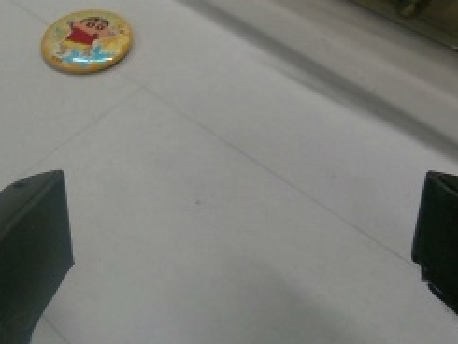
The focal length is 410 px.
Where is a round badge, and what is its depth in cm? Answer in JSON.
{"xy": [85, 43], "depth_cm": 19.2}
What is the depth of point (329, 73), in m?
0.196
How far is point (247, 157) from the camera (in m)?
0.165
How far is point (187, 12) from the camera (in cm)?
21.9
